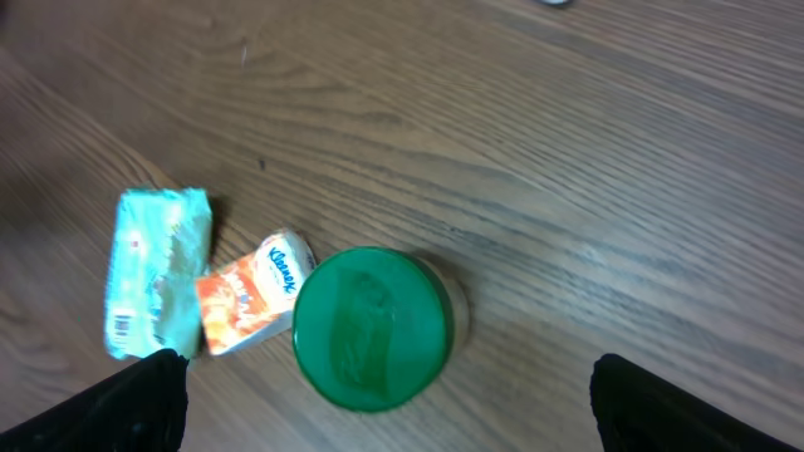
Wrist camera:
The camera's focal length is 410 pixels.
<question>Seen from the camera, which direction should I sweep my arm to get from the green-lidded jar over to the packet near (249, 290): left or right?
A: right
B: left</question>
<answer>B: left</answer>
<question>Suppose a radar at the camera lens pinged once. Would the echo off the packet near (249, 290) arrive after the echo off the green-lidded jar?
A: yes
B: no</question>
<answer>A: yes</answer>
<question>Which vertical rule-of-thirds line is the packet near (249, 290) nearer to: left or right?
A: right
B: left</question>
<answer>B: left</answer>
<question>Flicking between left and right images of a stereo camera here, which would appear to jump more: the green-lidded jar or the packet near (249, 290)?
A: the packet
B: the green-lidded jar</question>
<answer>B: the green-lidded jar</answer>
